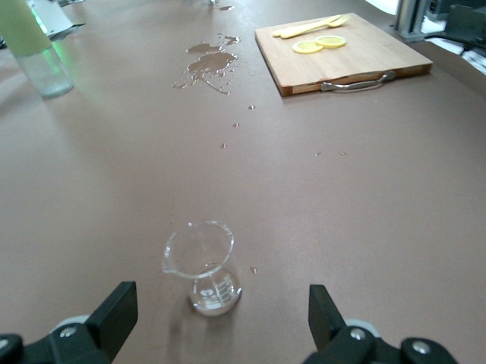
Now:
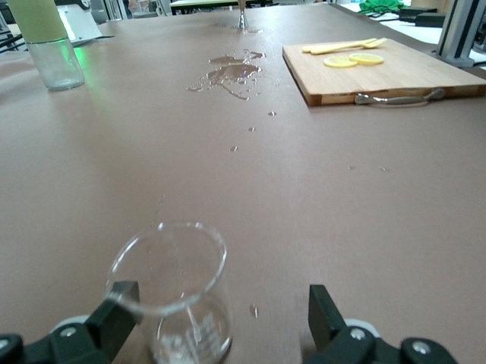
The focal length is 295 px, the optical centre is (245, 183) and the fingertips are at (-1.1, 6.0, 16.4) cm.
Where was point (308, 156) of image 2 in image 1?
[285, 147]
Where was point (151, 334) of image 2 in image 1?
[188, 290]
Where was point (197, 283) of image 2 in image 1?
[216, 257]
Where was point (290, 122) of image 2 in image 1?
[267, 115]
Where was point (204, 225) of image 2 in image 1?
[217, 222]
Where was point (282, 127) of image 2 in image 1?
[261, 120]
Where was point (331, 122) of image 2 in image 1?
[302, 112]
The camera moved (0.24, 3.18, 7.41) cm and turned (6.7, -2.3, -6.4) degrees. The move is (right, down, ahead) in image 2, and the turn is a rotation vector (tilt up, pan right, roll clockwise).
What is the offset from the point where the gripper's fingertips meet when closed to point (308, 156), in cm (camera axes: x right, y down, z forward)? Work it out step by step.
In image 1: (285, 147)
Lens distortion: small
Corrected for the turn = (285, 147) rotated by (-6.7, 2.3, 6.4) degrees = (299, 187)
Disparity in y = 187 − 156 = 31 px
Pixels from centre = 187 − 183 = 4 px
Depth = (focal length × move down − pixels from centre × move ahead) / disparity = (295 × 3.18 − 4 × 7.41) / 31 = (938.1 − 29.64) / 31 = 908.46 / 31 = 29.3 cm
Right of the camera = (x − centre x) × depth / focal length = (308 − 245) × 29.3 / 295 = 6.3 cm
Down from the camera = (y − centre y) × depth / focal length = (156 − 183) × 29.3 / 295 = -2.7 cm
Offset = (right, down, depth) − fingertips = (6.3, -2.7, 29.3) − (-1.1, 6.0, 16.4) = (7.4, -8.7, 12.9) cm
Would closing now pinch that exact spot? no
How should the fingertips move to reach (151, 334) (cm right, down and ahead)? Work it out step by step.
In image 1: (188, 290)
Lens distortion: small
Corrected for the turn = (188, 290) rotated by (-6.7, 2.3, 6.4) degrees = (184, 323)
Disparity in x = 184 − 151 = 33 px
Pixels from centre = 184 − 245 = -61 px
Depth = (focal length × move right − pixels from centre × move ahead) / disparity = (295 × 0.24 − (-61) × 7.41) / 33 = (70.8 − (-452.01)) / 33 = 522.81 / 33 = 15.8 cm
Right of the camera = (x − centre x) × depth / focal length = (151 − 245) × 15.8 / 295 = -5.0 cm
Down from the camera = (y − centre y) × depth / focal length = (334 − 183) × 15.8 / 295 = 8.1 cm
Offset = (right, down, depth) − fingertips = (-5.0, 8.1, 15.8) − (-1.1, 6.0, 16.4) = (-3.9, 2.1, -0.6) cm
Would closing now pinch that exact spot? no
